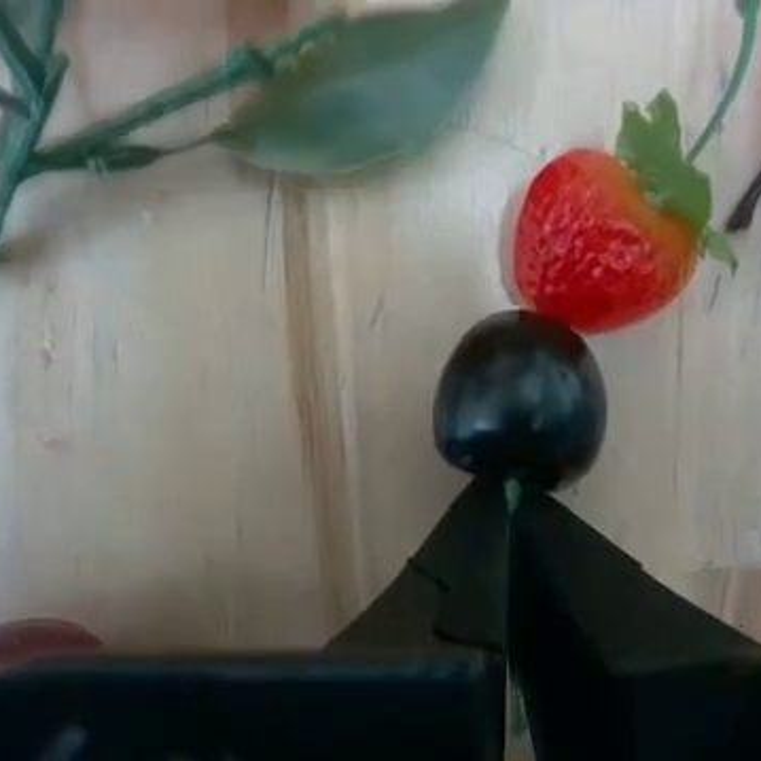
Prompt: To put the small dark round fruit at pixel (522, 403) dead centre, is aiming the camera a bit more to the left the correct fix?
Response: no

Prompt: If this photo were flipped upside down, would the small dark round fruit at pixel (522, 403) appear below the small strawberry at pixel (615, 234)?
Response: no

